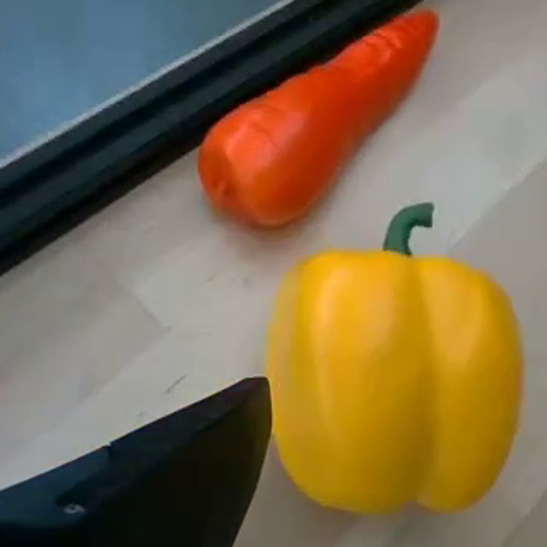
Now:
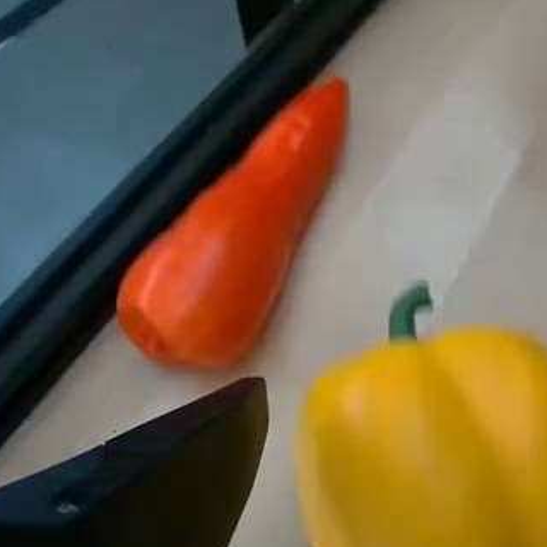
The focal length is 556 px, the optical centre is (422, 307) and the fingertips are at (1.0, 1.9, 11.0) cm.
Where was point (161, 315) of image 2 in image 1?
[240, 164]
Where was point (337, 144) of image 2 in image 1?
[417, 70]
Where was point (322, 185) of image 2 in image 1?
[393, 101]
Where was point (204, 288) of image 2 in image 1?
[281, 153]
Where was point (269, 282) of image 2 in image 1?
[331, 167]
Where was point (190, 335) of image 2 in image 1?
[258, 189]
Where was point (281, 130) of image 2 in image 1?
[373, 44]
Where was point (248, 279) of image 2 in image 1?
[316, 159]
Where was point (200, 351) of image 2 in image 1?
[260, 206]
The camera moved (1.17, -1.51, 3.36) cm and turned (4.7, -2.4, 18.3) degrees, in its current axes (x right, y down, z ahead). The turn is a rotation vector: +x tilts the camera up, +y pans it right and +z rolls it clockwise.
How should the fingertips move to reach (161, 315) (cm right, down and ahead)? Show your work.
In image 1: (240, 164)
Lens distortion: small
Corrected for the turn = (240, 164) rotated by (-4.7, 2.4, -18.3) degrees = (240, 271)
Shift in x = 240 - 161 = 79 px
Pixels from centre = 240 - 422 = -182 px
Depth = (focal length · move right - pixels from centre · move ahead) / shift = (556 · 1.17 - (-182) · 3.36) / 79 = (650.52 - (-611.52)) / 79 = 1262.04 / 79 = 16.0 cm
Right of the camera = (x - centre x) · depth / focal length = (161 - 422) · 16.0 / 556 = -7.5 cm
Down from the camera = (y - centre y) · depth / focal length = (315 - 307) · 16.0 / 556 = 0.2 cm
Offset = (right, down, depth) - fingertips = (-7.5, 0.2, 16.0) - (1.0, 1.9, 11.0) = (-8.5, -1.7, 5.0) cm
Would closing now pinch that exact spot? no
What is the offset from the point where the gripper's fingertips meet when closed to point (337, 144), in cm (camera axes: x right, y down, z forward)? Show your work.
In image 1: (417, 70)
Lens distortion: small
Corrected for the turn = (417, 70) rotated by (-4.7, 2.4, -18.3) degrees = (375, 131)
Shift in x = 375 - 337 = 38 px
Pixels from centre = 375 - 422 = -47 px
Depth = (focal length · move right - pixels from centre · move ahead) / shift = (556 · 1.17 - (-47) · 3.36) / 38 = (650.52 - (-157.92)) / 38 = 808.44 / 38 = 21.3 cm
Right of the camera = (x - centre x) · depth / focal length = (337 - 422) · 21.3 / 556 = -3.3 cm
Down from the camera = (y - centre y) · depth / focal length = (144 - 307) · 21.3 / 556 = -6.2 cm
Offset = (right, down, depth) - fingertips = (-3.3, -6.2, 21.3) - (1.0, 1.9, 11.0) = (-4.3, -8.1, 10.3) cm
Would closing now pinch that exact spot? no
